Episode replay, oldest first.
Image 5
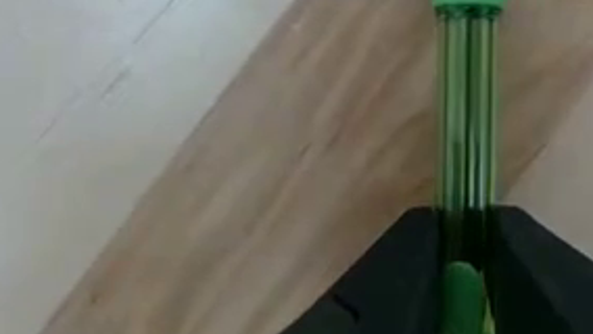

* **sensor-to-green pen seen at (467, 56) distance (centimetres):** 7.9
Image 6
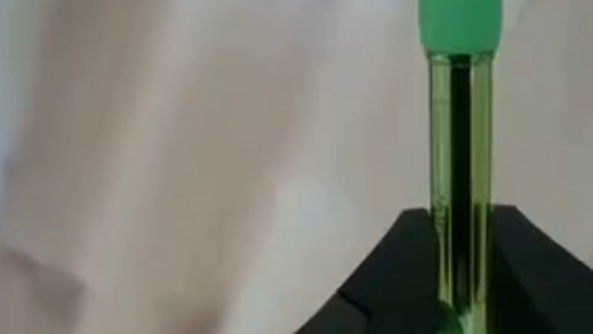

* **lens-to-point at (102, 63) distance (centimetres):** 19.9
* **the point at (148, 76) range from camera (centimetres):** 19.6
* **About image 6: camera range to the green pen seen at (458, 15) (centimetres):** 8.5
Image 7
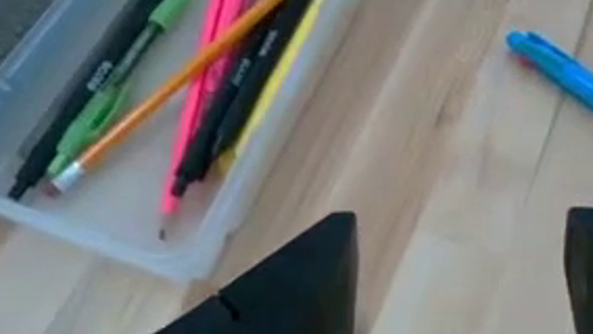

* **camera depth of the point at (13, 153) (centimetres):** 35.5
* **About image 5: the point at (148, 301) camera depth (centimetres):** 9.8
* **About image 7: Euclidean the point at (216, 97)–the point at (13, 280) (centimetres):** 12.3
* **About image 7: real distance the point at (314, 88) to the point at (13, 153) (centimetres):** 15.0
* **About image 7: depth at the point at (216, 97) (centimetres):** 34.5
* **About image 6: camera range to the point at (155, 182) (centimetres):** 20.3
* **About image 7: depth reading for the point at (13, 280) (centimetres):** 33.0
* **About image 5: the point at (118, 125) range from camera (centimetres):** 9.3
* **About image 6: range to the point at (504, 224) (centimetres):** 9.5
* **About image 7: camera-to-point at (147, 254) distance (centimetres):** 31.7
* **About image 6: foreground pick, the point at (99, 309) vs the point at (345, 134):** point at (345, 134)
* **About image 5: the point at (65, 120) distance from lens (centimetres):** 9.4
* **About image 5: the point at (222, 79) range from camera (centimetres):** 8.5
